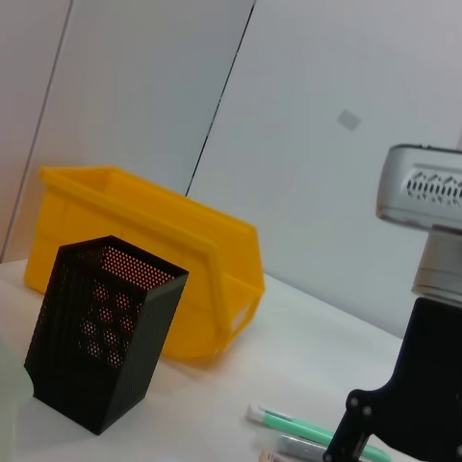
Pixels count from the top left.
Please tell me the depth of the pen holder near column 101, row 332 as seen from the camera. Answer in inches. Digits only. 15.1
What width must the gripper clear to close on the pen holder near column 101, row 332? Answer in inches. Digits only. 3.8
